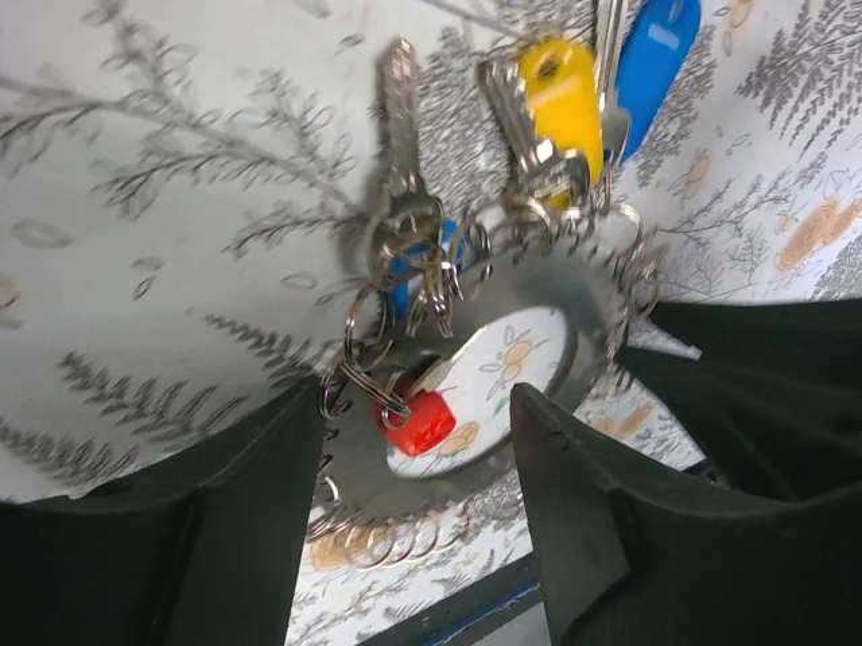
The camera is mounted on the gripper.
A mislabeled point sits on the red key @ (x=428, y=424) although it was supposed to mark the blue tag @ (x=656, y=46). Is the mistake an offset to the right or left? Answer in JSON.
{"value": "left"}
A box must be placed so both the blue tag @ (x=656, y=46) and the red key @ (x=428, y=424) are to its right in the image. Which one should it sit just beside, the blue tag @ (x=656, y=46) or the red key @ (x=428, y=424)? Answer in JSON.
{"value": "the red key"}
Calling sorted(objects, key=lambda o: o.y) on pixel coordinates with y pointing down, which is first, the blue tag @ (x=656, y=46) or the red key @ (x=428, y=424)? Answer in JSON.
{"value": "the blue tag"}
Ranked by vertical place in the image, with rank 1 nearest the top edge, which of the blue tag @ (x=656, y=46) or the red key @ (x=428, y=424) has the higher-numbered rank? Answer in JSON.
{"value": "the red key"}
